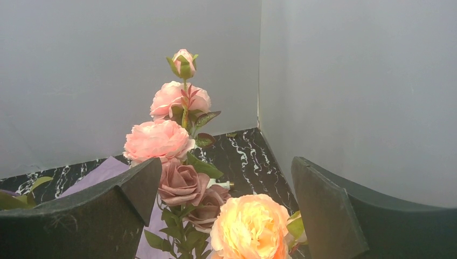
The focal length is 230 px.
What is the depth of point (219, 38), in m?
0.70
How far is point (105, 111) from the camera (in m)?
0.76
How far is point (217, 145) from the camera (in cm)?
88.0
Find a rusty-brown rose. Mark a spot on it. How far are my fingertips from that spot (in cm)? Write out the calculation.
Where the fingertips would meet: pixel (225, 162), depth: about 14.9 cm
Rusty-brown rose: pixel (183, 183), depth: about 21.5 cm
Ahead = object depth - fingertip depth = 21.5 - 14.9 = 6.6 cm
Right of the fingertips: about -4.0 cm
Down from the fingertips: about 2.9 cm
Total distance = sqrt(ahead^2 + right^2 + down^2) = sqrt(6.6^2 + (-4.0)^2 + 2.9^2) = 8.2 cm
